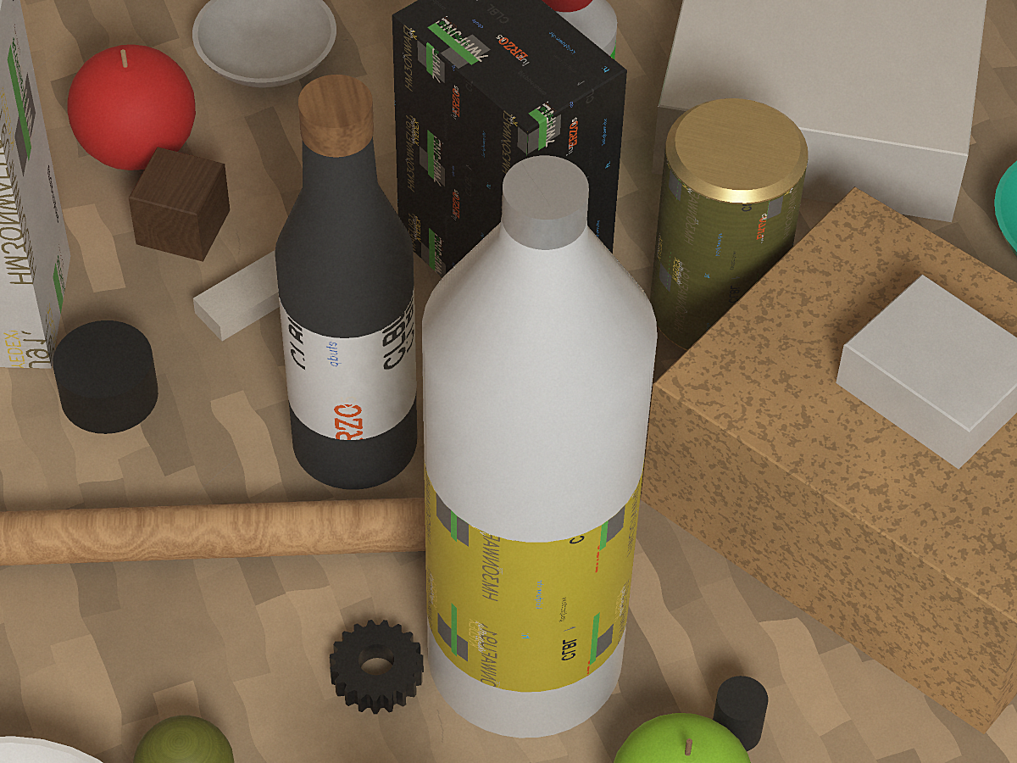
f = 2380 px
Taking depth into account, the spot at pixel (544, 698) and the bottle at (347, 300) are 190 mm apart.
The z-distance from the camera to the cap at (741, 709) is 1023 mm.
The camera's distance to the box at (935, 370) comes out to 1021 mm.
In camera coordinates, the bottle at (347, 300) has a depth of 1014 mm.
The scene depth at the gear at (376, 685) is 1047 mm.
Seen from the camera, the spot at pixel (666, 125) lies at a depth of 1219 mm.
